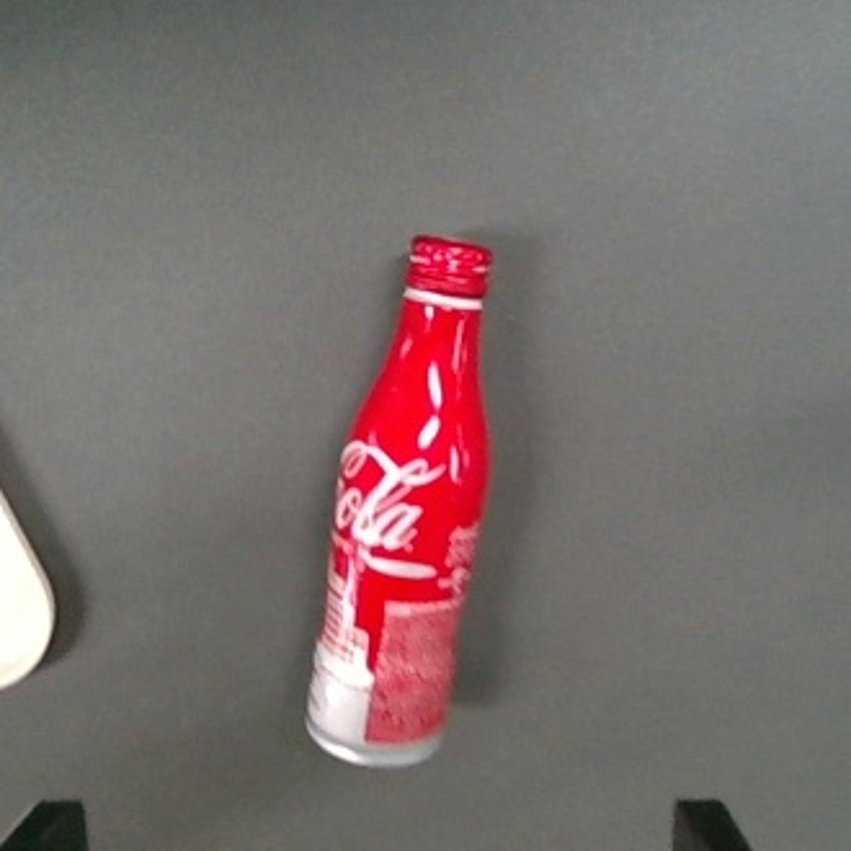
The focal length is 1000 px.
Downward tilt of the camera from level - 78 degrees
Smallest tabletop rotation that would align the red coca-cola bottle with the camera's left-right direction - 82 degrees
